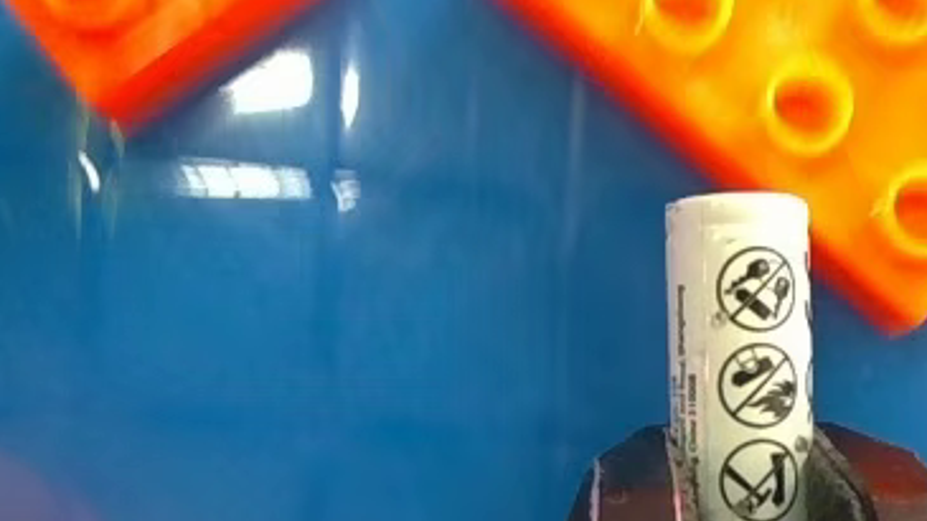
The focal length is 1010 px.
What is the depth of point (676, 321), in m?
0.09
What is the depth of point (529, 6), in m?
0.11
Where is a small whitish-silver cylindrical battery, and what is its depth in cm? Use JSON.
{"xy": [737, 247], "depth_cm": 9.1}
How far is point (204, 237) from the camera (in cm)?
11.1
